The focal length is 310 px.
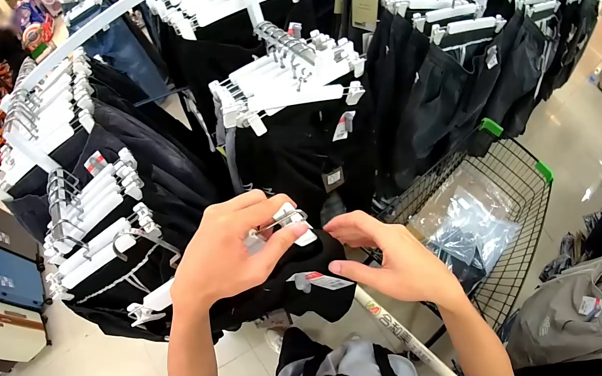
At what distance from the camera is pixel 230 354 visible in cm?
146.9

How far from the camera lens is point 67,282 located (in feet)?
1.523

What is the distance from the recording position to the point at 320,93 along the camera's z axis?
61.4 centimetres

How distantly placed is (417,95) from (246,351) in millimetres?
1451

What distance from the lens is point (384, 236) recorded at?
0.308m

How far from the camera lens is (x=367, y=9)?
803 millimetres

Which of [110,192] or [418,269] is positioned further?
[110,192]

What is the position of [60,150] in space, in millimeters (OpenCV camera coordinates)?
(-510, -96, 500)

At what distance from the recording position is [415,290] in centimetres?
29.0

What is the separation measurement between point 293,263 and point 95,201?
1.523 ft

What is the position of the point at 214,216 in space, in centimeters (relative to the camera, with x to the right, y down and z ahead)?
(-7.7, 2.4, 26.4)

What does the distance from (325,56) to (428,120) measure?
1.584 feet

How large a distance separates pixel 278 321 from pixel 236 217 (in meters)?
0.404

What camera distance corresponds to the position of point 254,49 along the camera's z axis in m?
0.652

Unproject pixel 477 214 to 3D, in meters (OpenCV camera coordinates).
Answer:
(0.712, 0.092, 1.085)

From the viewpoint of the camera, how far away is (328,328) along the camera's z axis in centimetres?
141.0

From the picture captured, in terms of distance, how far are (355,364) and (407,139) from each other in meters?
0.798

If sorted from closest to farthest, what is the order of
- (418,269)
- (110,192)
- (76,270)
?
1. (418,269)
2. (76,270)
3. (110,192)

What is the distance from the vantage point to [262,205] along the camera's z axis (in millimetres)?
291

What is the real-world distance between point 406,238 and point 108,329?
721 millimetres

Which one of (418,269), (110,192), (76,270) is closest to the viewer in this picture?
(418,269)
